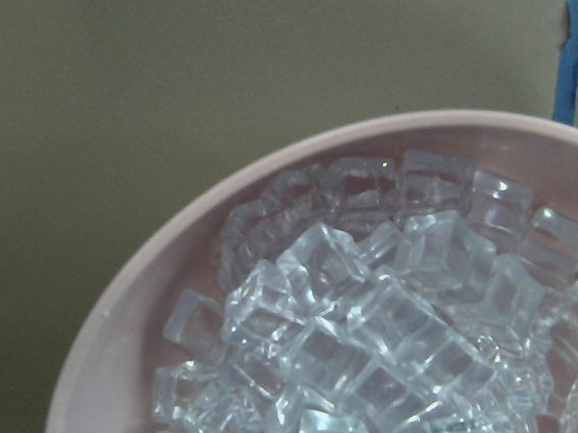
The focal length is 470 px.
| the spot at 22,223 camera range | 19.6 centimeters. |
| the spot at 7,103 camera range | 18.5 centimeters. |
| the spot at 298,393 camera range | 16.1 centimeters. |
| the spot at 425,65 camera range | 20.0 centimeters. |
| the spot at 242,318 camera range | 15.7 centimeters. |
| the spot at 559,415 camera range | 17.9 centimeters. |
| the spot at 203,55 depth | 18.9 centimeters. |
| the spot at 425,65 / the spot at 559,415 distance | 14.7 centimeters. |
